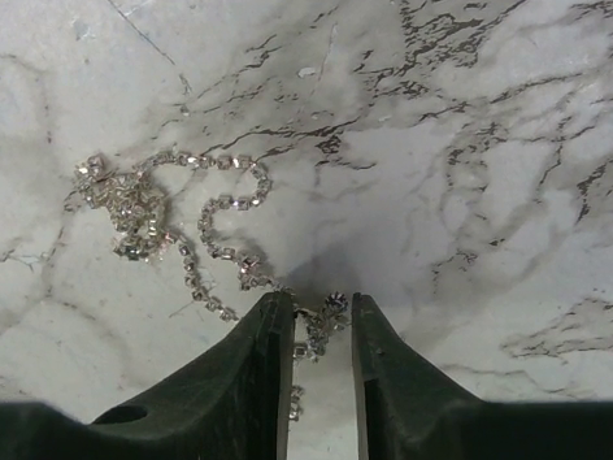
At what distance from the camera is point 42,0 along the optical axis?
0.129 metres

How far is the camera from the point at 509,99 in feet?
0.414

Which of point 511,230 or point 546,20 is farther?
point 511,230

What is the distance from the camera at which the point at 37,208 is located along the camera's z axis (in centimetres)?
15.3

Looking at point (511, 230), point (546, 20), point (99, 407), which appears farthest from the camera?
point (99, 407)

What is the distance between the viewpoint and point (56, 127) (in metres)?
0.142

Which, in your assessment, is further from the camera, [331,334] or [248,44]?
[331,334]

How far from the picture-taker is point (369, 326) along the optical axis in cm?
11.5

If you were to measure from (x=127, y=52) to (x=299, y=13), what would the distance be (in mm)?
41

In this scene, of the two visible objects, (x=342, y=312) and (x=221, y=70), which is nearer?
(x=221, y=70)

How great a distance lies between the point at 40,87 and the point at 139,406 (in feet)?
0.306

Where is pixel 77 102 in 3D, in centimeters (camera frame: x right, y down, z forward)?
(-5.5, -3.1, 13.9)

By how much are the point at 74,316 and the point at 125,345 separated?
0.017 m

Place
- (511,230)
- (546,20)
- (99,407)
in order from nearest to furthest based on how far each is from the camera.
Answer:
1. (546,20)
2. (511,230)
3. (99,407)

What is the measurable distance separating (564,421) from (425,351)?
13.1cm

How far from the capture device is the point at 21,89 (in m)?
0.139

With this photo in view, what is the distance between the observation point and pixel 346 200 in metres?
0.142

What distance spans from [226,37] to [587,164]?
0.294 feet

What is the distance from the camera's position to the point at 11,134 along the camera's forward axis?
5.69 inches

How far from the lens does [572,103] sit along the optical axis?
0.125m

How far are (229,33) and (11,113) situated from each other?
0.194 feet

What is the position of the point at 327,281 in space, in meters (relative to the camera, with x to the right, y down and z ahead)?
(0.006, 0.014, 0.153)

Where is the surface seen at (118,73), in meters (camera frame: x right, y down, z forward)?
(-0.044, -0.037, 0.135)
